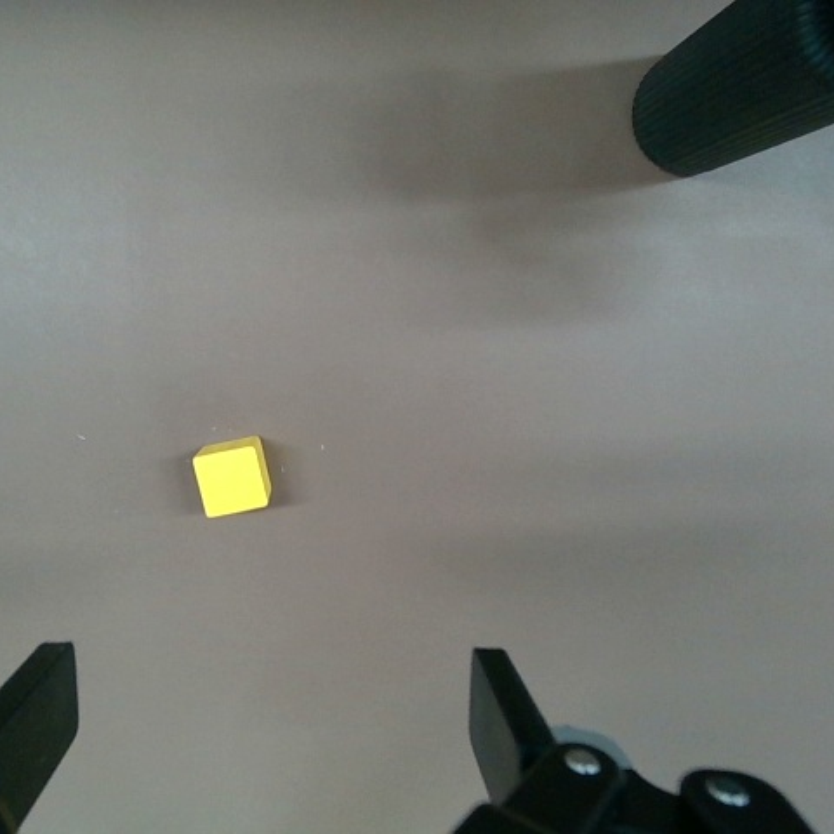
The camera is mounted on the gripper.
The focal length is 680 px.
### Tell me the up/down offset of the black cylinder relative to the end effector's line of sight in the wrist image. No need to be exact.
23 centimeters up

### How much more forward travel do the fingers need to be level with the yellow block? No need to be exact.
35 centimeters

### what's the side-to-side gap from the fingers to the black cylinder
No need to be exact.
26 centimeters right

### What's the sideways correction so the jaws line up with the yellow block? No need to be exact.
5 centimeters left

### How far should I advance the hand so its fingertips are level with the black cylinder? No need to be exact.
22 centimeters

